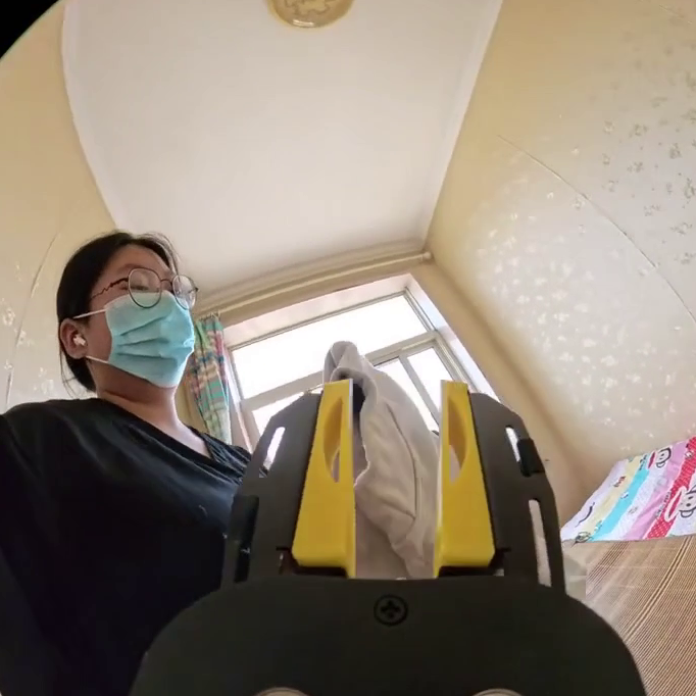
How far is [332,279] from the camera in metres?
2.658

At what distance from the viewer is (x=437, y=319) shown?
2530mm

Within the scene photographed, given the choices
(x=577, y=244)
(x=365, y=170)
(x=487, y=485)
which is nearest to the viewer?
(x=487, y=485)

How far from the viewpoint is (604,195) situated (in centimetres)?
104.2

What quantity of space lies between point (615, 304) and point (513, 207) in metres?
0.968

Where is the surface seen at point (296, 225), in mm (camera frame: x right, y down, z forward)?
(-446, -1026, 2313)

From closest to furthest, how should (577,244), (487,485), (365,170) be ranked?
(487,485) → (577,244) → (365,170)

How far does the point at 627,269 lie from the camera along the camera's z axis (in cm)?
104.9

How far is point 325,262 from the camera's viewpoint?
270.6cm

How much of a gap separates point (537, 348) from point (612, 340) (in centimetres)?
63.3

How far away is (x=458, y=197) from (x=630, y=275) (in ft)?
5.052

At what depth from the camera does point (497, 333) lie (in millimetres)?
2219

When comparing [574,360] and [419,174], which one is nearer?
[574,360]

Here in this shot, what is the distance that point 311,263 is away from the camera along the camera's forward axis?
2687 mm

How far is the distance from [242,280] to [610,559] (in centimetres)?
310.6

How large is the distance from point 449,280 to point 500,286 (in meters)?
0.671

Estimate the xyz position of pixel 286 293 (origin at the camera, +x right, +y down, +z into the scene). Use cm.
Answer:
(-56.1, -49.4, 257.9)

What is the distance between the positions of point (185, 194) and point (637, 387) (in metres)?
3.147

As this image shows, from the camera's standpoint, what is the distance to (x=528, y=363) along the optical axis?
1965mm

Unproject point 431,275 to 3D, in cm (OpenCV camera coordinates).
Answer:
(80.5, -73.9, 274.4)

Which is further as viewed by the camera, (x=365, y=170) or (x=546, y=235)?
(x=365, y=170)

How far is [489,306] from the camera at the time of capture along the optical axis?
223.8cm
